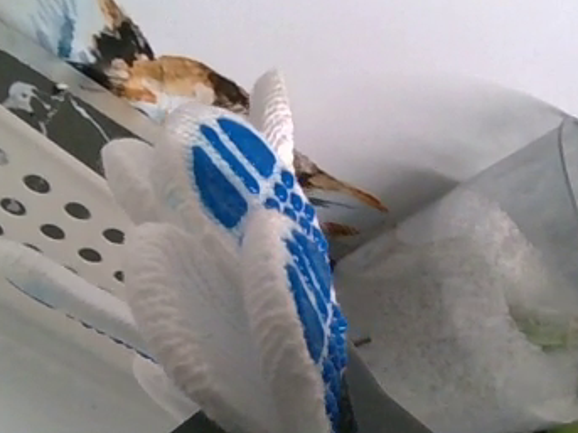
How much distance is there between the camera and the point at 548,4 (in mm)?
325

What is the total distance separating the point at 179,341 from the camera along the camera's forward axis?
0.09 m

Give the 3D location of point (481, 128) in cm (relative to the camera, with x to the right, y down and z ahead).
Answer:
(11.3, -5.1, 39.0)

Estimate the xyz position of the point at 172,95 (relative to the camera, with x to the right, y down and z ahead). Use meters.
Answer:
(-0.065, -0.067, 0.378)

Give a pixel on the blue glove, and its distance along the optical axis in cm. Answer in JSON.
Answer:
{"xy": [251, 253], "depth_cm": 9.4}

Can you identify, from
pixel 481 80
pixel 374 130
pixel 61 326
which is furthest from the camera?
pixel 374 130

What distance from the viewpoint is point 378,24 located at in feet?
1.11

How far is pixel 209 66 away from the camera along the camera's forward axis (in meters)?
0.36

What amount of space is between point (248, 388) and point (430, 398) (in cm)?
29.3

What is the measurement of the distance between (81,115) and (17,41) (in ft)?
0.18

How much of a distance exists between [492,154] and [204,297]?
1.141 ft

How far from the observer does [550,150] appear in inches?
12.69

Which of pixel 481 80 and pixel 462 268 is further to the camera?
pixel 481 80

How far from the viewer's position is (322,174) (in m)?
0.42

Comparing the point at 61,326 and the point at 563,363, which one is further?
the point at 563,363

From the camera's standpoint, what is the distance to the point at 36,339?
257 mm

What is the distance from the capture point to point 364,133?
0.40 meters

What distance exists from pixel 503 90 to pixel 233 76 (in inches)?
5.86
